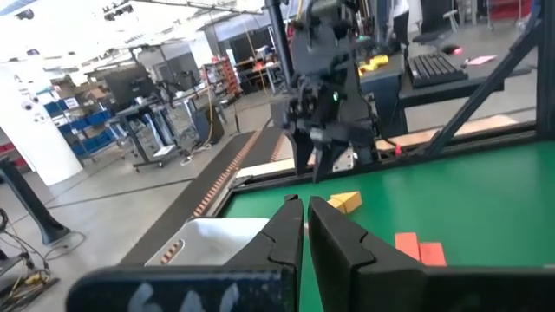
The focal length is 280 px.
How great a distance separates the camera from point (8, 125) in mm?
4238

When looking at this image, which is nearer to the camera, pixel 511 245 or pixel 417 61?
pixel 511 245

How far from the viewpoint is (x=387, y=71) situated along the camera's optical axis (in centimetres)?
95.3

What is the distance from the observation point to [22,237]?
3.21 m

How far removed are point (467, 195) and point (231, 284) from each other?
0.57m

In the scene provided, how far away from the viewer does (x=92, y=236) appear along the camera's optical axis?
9.267 feet

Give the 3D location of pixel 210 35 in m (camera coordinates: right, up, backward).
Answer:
(-1.273, 2.242, -5.109)

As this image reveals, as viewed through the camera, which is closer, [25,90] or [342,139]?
[342,139]

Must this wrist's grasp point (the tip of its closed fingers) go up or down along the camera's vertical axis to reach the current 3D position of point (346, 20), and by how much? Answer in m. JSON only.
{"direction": "up", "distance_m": 0.205}

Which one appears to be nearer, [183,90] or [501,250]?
[501,250]

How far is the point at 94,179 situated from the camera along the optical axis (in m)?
4.72

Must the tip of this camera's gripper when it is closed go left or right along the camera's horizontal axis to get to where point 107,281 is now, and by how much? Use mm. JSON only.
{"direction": "left", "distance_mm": 32}

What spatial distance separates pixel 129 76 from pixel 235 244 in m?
4.22

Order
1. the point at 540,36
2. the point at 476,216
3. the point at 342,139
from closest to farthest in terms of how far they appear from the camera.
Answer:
1. the point at 342,139
2. the point at 476,216
3. the point at 540,36

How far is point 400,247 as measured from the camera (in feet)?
1.30

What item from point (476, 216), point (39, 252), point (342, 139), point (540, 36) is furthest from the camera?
point (39, 252)

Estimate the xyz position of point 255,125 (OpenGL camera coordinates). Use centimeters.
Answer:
(-40.3, 54.7, -461.3)

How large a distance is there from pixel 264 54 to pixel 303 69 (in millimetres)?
5286

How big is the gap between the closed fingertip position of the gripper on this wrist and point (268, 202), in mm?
586

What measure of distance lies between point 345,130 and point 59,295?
2664mm

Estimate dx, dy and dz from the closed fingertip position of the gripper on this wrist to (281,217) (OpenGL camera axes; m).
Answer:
(-0.010, 0.001, 0.025)

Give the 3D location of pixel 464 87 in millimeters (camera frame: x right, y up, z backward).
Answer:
(556, 213, -839)

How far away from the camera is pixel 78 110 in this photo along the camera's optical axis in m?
4.81

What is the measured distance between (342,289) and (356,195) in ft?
1.68

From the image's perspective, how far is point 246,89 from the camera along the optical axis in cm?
549.2

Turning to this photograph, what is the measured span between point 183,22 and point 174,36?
0.29 m

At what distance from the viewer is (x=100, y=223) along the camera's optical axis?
10.020 feet
